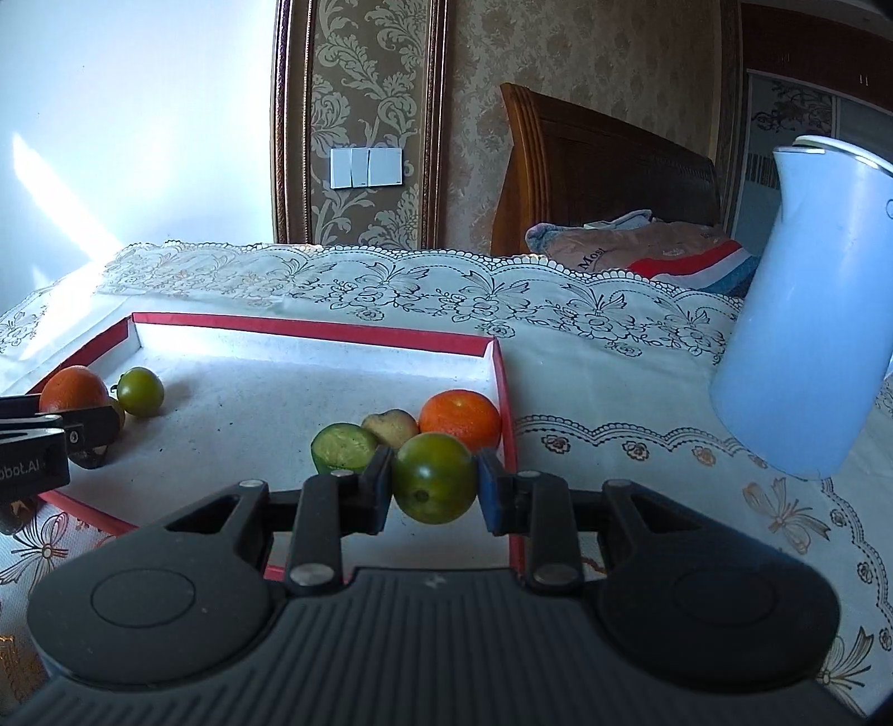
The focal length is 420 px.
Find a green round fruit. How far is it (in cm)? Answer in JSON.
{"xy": [435, 469], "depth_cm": 12.0}
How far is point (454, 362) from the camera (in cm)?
28.9
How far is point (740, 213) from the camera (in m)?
2.57
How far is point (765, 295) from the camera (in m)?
0.23
